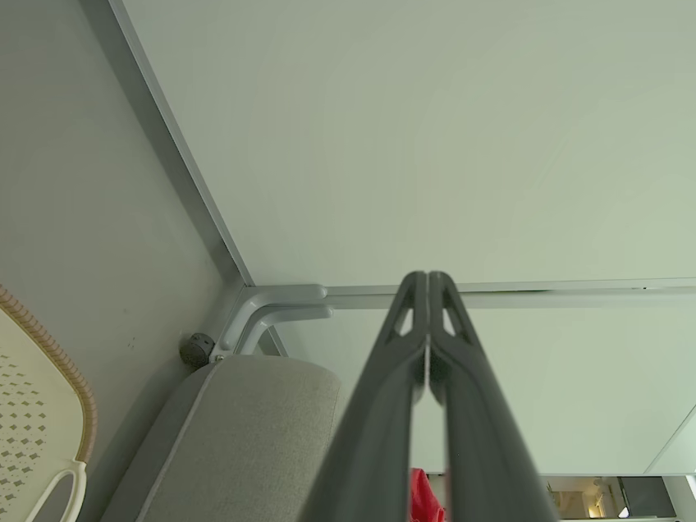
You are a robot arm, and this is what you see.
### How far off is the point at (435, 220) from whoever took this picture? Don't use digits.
seventy-four centimetres

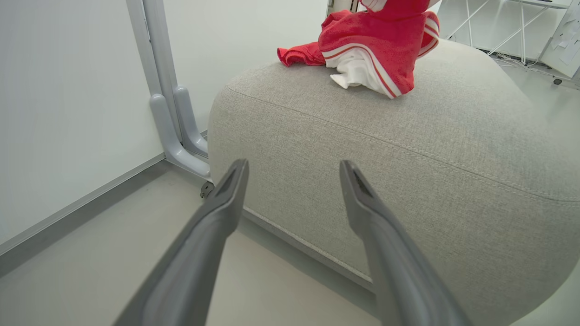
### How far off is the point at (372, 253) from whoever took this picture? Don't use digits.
eight centimetres

